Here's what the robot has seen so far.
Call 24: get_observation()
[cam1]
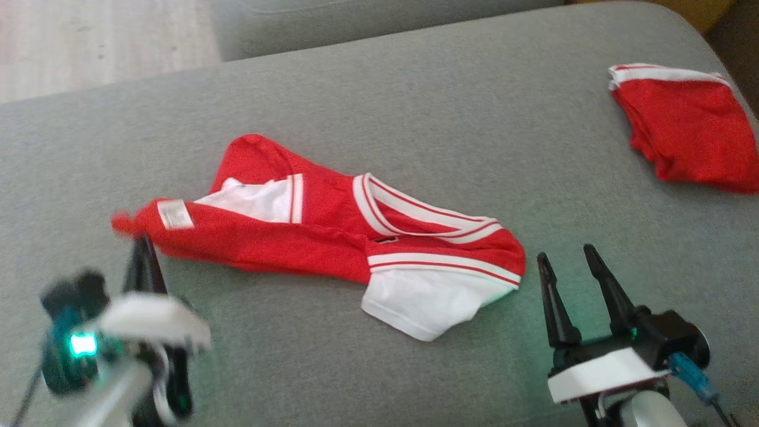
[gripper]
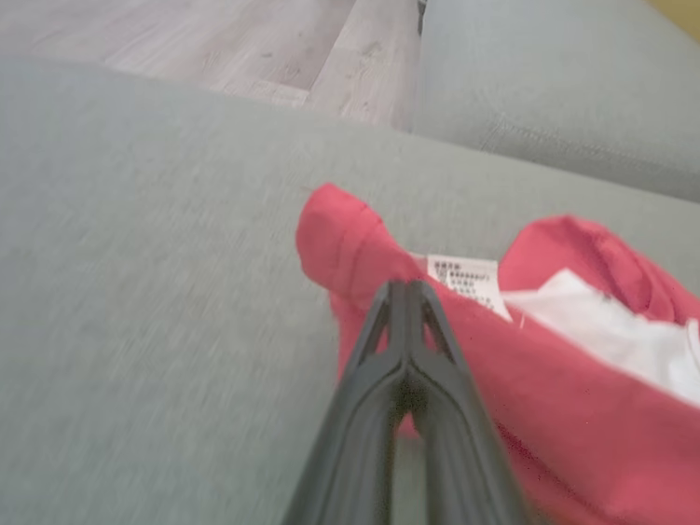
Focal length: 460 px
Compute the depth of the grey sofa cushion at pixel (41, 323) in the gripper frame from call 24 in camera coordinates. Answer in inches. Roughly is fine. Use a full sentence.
The camera is separated from the grey sofa cushion at pixel (41, 323) in the gripper frame from call 24 by 7 in.
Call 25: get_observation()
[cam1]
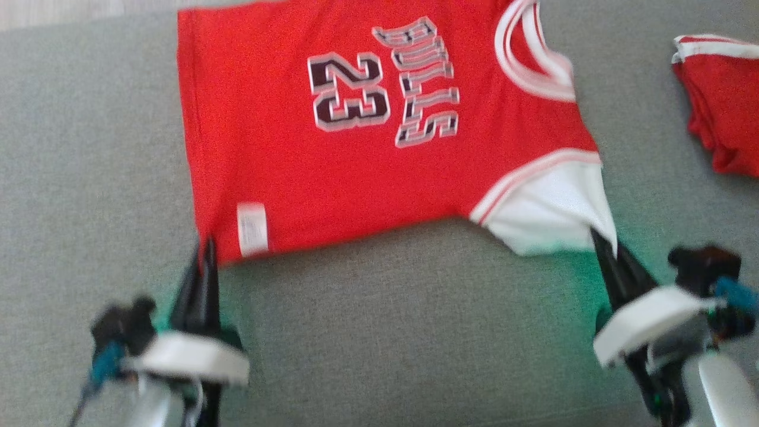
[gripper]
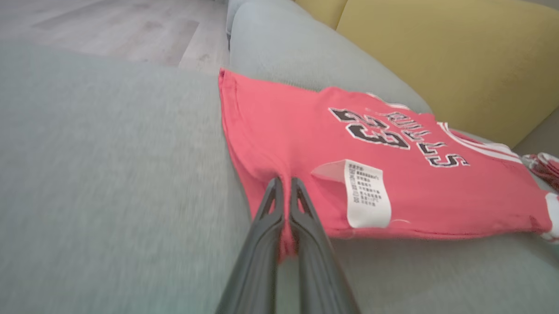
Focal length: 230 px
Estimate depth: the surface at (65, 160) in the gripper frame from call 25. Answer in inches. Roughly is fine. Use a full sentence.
Along the camera's viewing axis, the surface at (65, 160) in the gripper frame from call 25 is 5 in out.
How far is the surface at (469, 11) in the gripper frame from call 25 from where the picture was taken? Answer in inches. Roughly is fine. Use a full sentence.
From the lens, the surface at (469, 11) in the gripper frame from call 25 is about 26 in away.
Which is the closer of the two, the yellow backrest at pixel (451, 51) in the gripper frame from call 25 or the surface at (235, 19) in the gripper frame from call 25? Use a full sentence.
Comparing the yellow backrest at pixel (451, 51) in the gripper frame from call 25 with the surface at (235, 19) in the gripper frame from call 25, the nearer to the camera is the yellow backrest at pixel (451, 51) in the gripper frame from call 25.
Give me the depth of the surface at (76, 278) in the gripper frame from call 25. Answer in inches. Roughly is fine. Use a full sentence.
From where the picture was taken, the surface at (76, 278) in the gripper frame from call 25 is about 4 in away.
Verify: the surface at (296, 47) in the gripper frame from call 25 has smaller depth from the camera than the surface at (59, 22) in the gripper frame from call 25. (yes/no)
Yes
